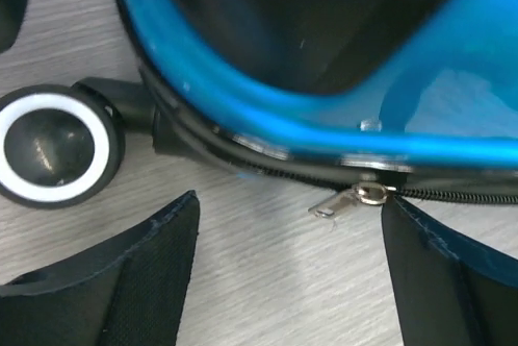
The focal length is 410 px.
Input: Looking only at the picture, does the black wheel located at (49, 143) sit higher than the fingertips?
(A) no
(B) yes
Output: B
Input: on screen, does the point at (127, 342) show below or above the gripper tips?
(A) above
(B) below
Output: B
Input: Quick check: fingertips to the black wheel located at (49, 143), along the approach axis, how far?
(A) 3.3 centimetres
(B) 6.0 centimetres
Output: A
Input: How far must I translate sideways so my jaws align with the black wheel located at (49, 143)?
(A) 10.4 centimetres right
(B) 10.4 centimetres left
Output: B
